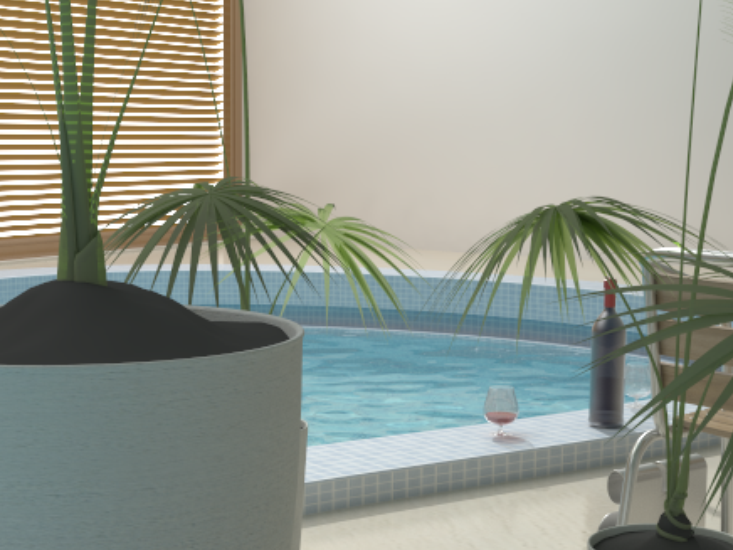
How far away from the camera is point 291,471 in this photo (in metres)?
2.15

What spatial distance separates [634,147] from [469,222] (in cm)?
144

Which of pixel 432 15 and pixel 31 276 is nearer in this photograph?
pixel 31 276

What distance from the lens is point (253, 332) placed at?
7.56 ft

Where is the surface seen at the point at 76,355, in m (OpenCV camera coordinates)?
(-0.38, 0.11, 1.99)

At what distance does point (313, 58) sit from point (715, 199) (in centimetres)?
348

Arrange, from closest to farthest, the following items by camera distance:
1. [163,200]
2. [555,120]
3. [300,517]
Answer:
1. [163,200]
2. [300,517]
3. [555,120]

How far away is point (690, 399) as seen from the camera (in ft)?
9.38

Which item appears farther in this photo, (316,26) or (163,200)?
(316,26)

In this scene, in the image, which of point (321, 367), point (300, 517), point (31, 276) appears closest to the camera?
point (300, 517)

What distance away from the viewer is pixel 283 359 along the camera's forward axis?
2.09 metres

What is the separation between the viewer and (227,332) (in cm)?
226

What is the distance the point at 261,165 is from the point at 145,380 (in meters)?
10.4

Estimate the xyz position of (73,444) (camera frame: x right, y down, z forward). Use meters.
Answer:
(-0.37, 0.21, 1.89)

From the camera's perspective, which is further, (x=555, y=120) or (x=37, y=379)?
(x=555, y=120)

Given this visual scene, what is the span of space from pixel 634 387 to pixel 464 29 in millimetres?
6879

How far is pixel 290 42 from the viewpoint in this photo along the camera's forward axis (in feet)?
39.2

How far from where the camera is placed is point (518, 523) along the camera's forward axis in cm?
356

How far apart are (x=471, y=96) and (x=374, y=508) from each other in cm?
771

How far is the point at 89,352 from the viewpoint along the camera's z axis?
2.00m

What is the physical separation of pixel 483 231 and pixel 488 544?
785cm

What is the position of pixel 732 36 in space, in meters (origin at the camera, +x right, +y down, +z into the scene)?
(2.49, -1.62, 10.03)

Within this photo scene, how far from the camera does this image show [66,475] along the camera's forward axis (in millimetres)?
1892
